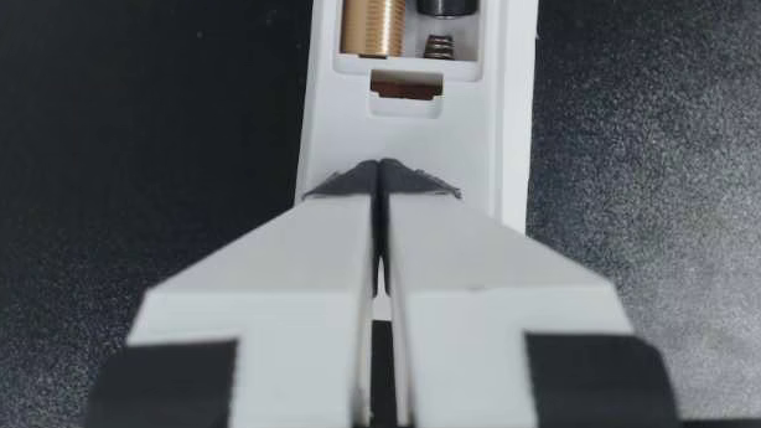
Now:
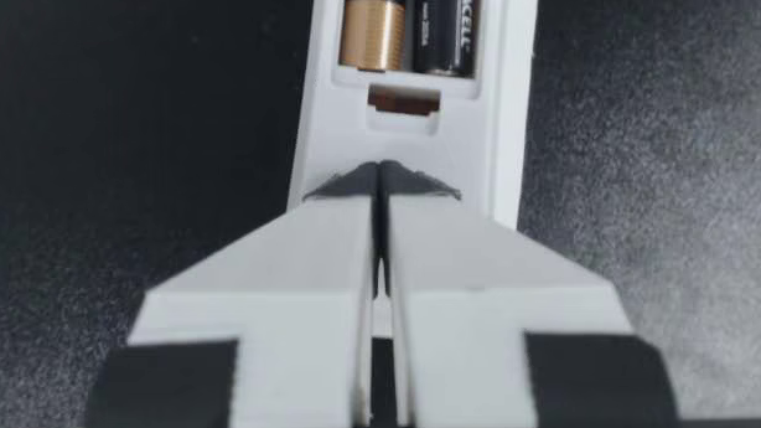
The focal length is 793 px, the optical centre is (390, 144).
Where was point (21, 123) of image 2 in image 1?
[31, 123]
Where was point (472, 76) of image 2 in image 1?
[474, 57]
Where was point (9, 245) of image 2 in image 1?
[23, 244]
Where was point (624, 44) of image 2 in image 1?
[628, 21]
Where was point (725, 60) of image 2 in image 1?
[732, 34]
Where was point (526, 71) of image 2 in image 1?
[529, 52]
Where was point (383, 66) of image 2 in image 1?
[384, 52]
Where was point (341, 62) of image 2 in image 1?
[342, 50]
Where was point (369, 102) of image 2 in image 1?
[372, 88]
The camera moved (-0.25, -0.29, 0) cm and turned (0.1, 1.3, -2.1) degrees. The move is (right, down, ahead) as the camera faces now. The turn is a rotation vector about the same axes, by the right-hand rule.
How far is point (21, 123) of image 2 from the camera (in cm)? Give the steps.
Same point in image 1: (31, 123)
Lens distortion: small
With the camera's turn undone = (31, 123) rotated by (-0.1, -1.3, 2.1) degrees = (10, 111)
Disparity in y = 111 - 123 = -12 px
Pixels from centre = 111 - 144 = -33 px
Depth = (focal length · move down - pixels from centre · move ahead) / disparity = (793 · (-0.29) - (-33) · 0) / (-12) = (-229.97 - 0) / (-12) = -229.97 / (-12) = 19.2 cm
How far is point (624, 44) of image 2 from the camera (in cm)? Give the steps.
Same point in image 1: (628, 21)
Lens distortion: small
With the camera's turn undone = (628, 21) rotated by (-0.1, -1.3, 2.1) degrees = (613, 32)
Disparity in y = 32 - 44 = -12 px
Pixels from centre = 32 - 144 = -112 px
Depth = (focal length · move down - pixels from centre · move ahead) / disparity = (793 · (-0.29) - (-112) · 0) / (-12) = (-229.97 - 0) / (-12) = -229.97 / (-12) = 19.2 cm
